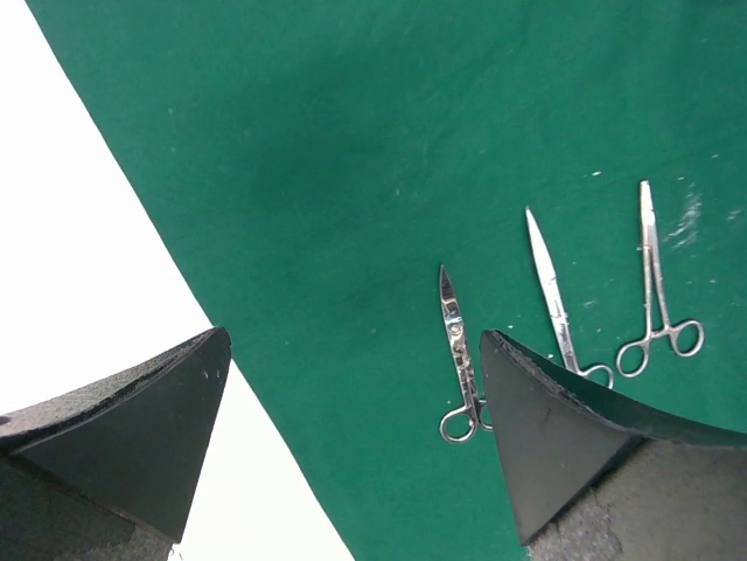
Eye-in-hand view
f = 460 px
> Estimate how much forward motion is left before the fingertips come level with the scissors at column 649, row 239.
(1) 5 in
(2) 16 in
(3) 9 in
(4) 28 in
1
> For the scissors at column 649, row 239, what's the left/right correction for the gripper?
(1) 7 in to the left
(2) 7 in to the right
2
